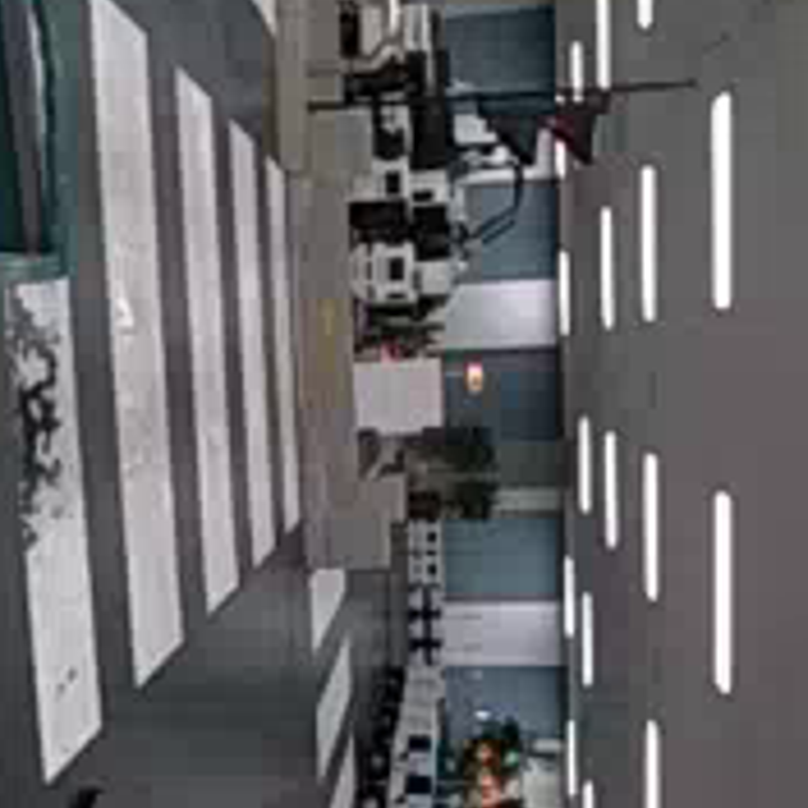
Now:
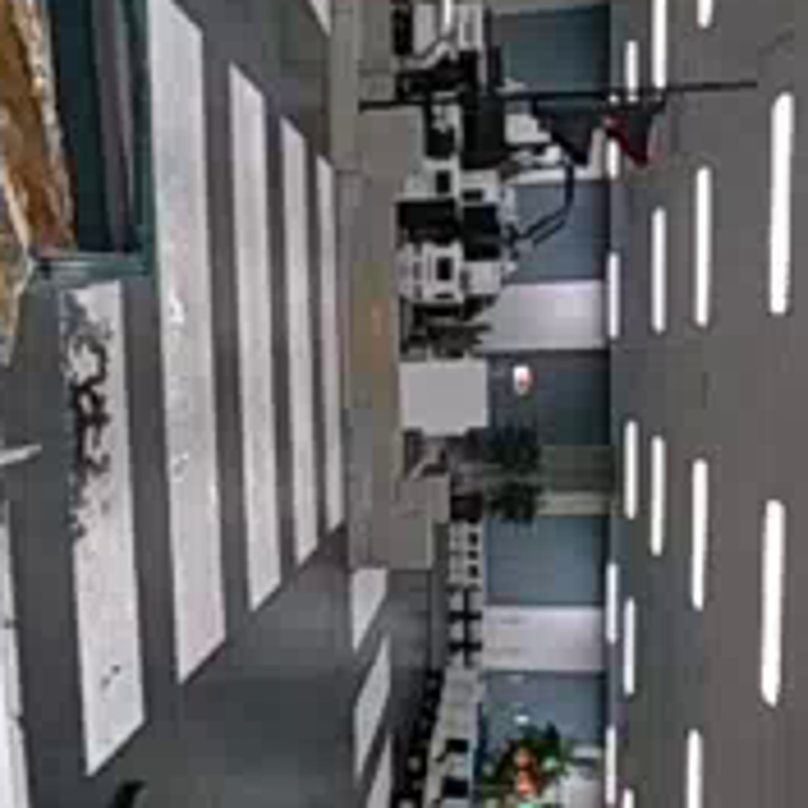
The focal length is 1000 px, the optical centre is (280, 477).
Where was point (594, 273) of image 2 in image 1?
[544, 271]
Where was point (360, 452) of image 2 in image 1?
[315, 452]
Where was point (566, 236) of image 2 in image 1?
[516, 235]
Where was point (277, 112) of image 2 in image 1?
[224, 113]
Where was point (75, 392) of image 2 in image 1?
[24, 397]
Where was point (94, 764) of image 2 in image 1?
[51, 771]
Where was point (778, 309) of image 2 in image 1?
[722, 305]
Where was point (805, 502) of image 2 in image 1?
[751, 494]
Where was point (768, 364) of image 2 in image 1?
[713, 359]
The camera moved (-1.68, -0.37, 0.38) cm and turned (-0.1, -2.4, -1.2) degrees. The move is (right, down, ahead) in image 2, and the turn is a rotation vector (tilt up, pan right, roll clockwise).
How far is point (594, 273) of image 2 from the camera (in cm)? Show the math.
In image 1: (544, 271)
Lens distortion: small
Corrected for the turn = (544, 271) rotated by (0.1, 2.4, 1.2) degrees = (594, 273)
Parallax in x = 594 - 594 = 0 px, too small to triangulate
Estimated depth ~ 1322.3 cm
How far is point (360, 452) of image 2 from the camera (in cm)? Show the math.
In image 1: (315, 452)
Lens distortion: small
Corrected for the turn = (315, 452) rotated by (0.1, 2.4, 1.2) degrees = (358, 451)
Parallax in x = 358 - 360 = -2 px, too small to triangulate
Estimated depth ~ 683.0 cm
